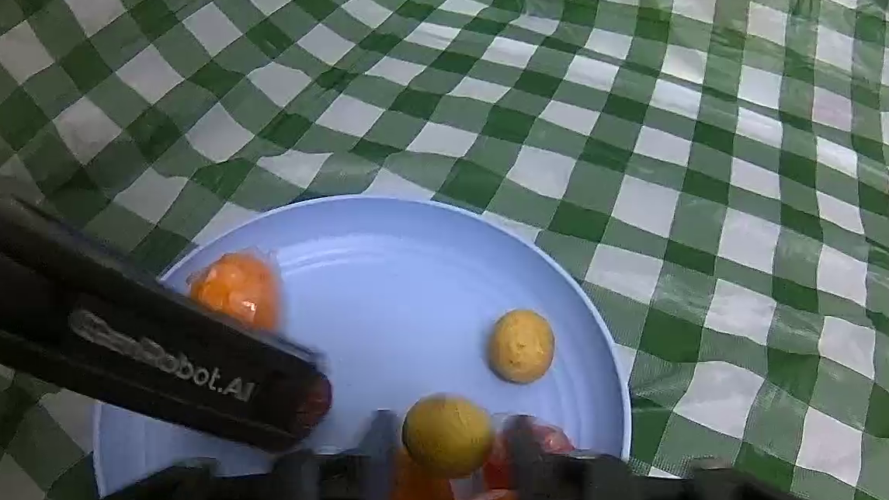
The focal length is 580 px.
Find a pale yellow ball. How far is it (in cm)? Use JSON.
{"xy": [521, 346], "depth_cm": 21.6}
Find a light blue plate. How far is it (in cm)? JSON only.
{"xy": [397, 253], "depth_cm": 25.7}
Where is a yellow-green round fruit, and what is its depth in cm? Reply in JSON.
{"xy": [447, 435], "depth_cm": 13.5}
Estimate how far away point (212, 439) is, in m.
0.202
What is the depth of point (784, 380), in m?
0.227
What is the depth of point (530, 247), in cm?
24.3
